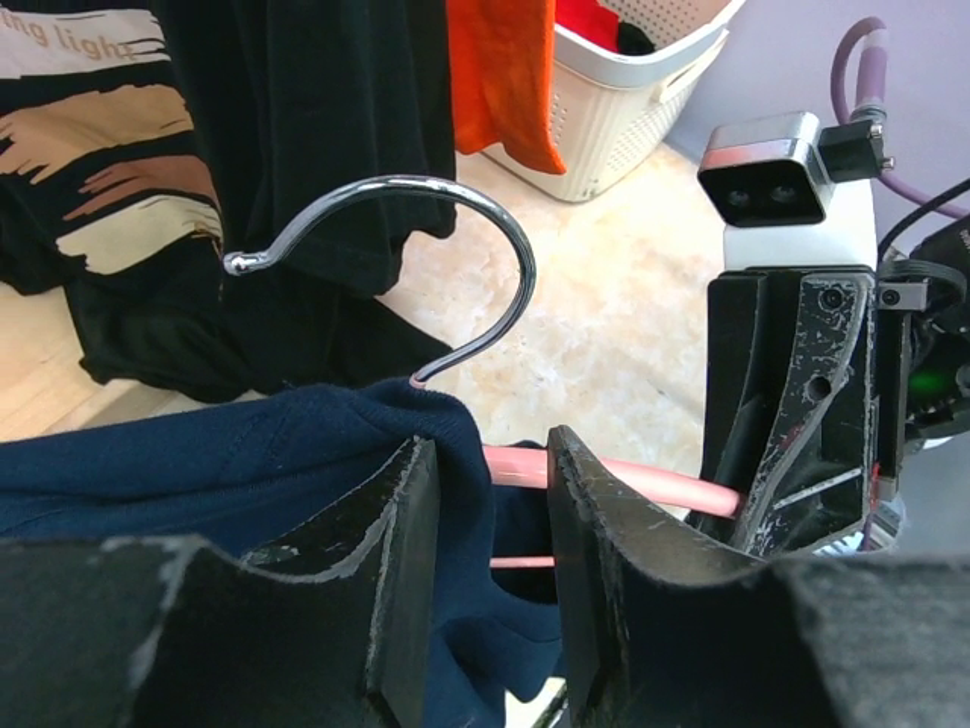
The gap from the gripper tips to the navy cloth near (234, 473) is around 0.067 metres.
